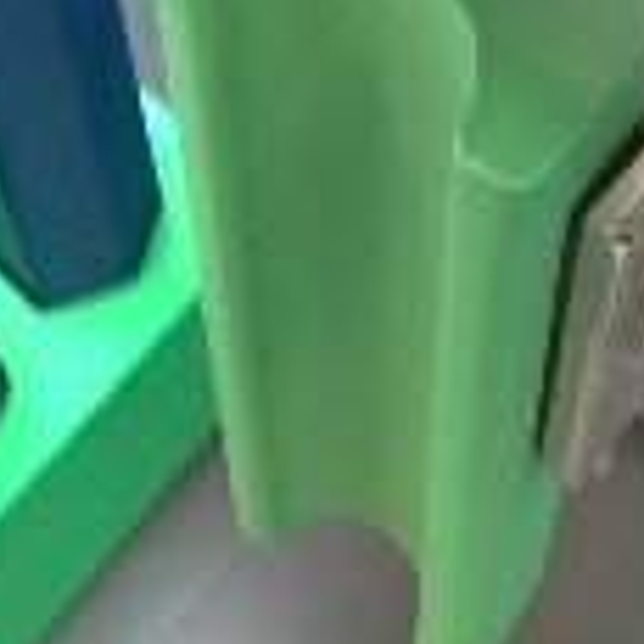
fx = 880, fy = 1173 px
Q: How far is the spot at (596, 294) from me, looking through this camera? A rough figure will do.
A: about 11 cm
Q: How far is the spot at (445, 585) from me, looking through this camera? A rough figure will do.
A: about 14 cm
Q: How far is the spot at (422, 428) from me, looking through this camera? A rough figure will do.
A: about 16 cm
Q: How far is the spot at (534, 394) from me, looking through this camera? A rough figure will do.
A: about 12 cm
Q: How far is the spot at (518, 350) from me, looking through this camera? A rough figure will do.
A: about 11 cm
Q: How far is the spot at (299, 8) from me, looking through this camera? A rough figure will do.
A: about 12 cm
